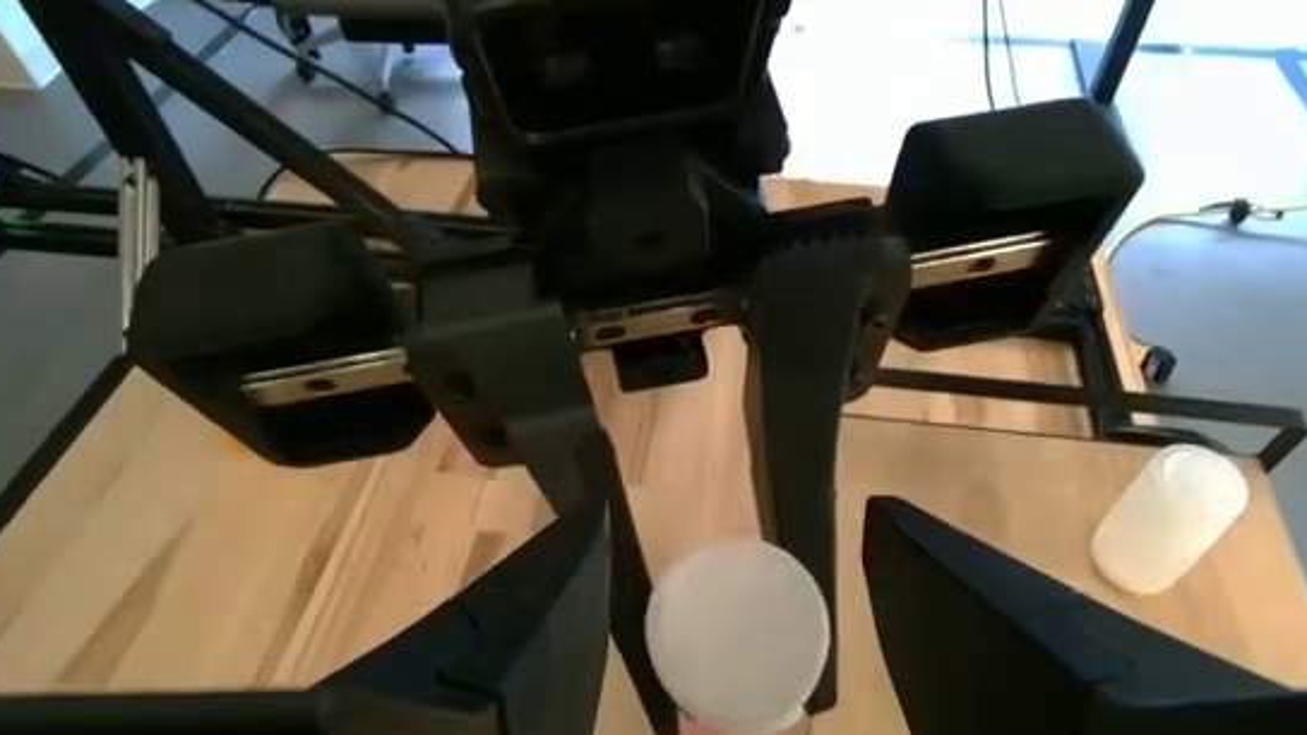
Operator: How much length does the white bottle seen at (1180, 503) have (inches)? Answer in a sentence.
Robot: At its longest, the white bottle seen at (1180, 503) measures roughly 2.5 inches.
